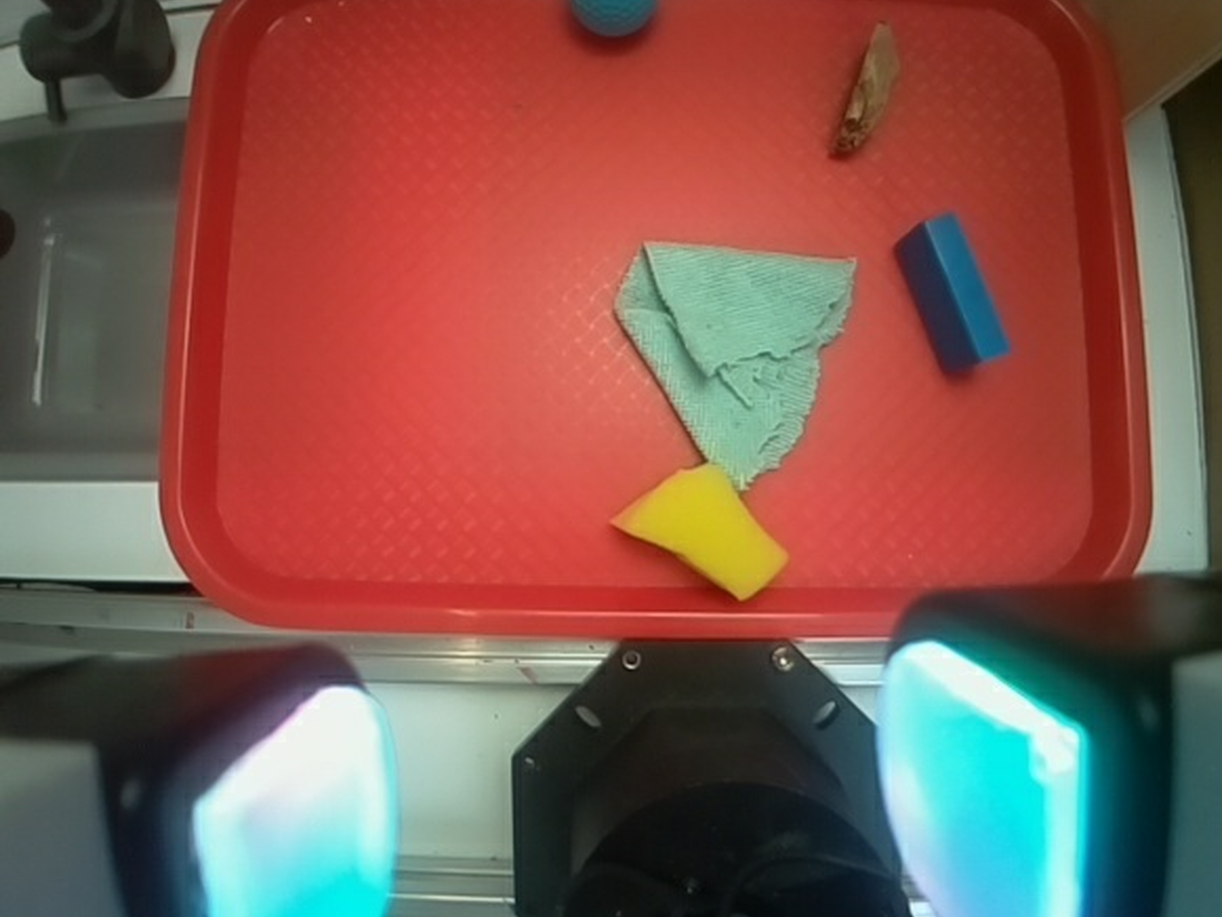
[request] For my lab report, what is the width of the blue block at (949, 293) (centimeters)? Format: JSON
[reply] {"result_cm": 2.8}
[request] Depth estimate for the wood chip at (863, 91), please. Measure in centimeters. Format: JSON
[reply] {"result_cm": 30.0}
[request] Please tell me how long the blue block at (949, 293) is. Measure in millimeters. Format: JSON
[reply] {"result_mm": 63}
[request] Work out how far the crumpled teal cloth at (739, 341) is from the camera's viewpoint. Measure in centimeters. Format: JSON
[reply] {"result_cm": 29.9}
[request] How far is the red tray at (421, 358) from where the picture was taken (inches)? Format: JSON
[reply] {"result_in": 12.1}
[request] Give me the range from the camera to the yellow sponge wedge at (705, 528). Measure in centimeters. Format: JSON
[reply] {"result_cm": 28.2}
